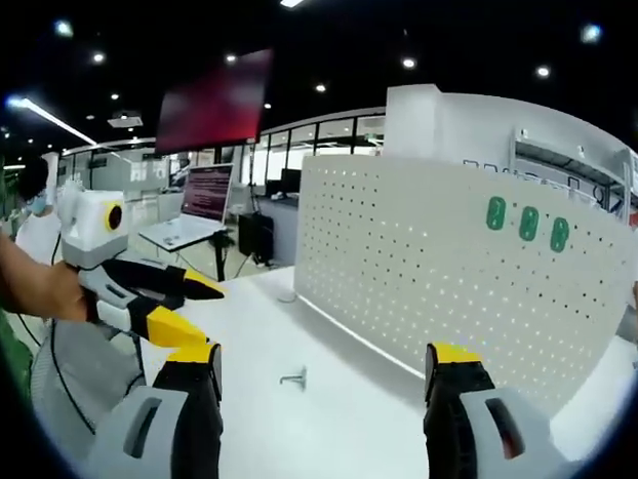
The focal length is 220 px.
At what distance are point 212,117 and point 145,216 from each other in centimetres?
461.2

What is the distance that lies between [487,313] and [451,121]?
111.30 inches

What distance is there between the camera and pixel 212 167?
30.65 inches

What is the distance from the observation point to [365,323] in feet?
1.352

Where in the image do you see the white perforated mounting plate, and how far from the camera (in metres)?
(453,268), 0.273 metres

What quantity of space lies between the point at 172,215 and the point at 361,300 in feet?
13.069

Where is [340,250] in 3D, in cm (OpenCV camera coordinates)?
(4.3, 2.3, 44.5)

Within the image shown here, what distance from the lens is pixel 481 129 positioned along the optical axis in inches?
70.75

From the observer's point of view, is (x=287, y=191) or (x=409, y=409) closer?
(x=409, y=409)

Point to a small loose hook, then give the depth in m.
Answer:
(294, 378), 0.313 m

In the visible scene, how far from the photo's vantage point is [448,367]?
72 millimetres

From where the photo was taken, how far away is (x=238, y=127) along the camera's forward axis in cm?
58.8

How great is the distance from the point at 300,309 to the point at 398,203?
351mm

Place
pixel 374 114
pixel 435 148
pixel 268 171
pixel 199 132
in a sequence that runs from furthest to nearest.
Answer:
pixel 268 171 → pixel 374 114 → pixel 435 148 → pixel 199 132

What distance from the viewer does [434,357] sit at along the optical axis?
8.4cm

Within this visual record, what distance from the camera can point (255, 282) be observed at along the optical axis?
63.7 cm

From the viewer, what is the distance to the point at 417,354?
0.323 meters

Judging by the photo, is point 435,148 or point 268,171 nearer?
point 435,148

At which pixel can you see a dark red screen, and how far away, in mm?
(212, 98), 591 mm

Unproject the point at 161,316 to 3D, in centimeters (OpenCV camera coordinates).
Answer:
(-11.9, 5.6, 12.3)
